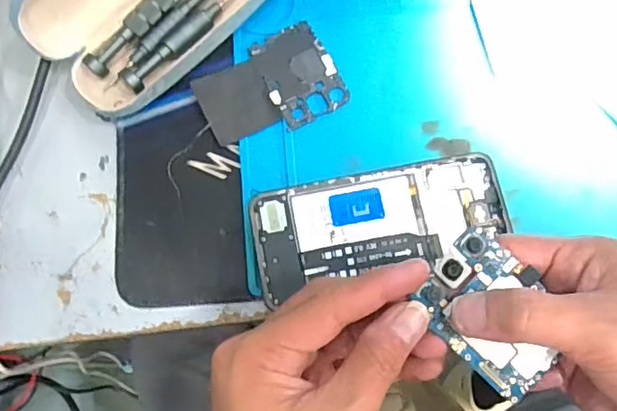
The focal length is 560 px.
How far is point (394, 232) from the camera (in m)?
0.348
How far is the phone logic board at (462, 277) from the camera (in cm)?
24.3
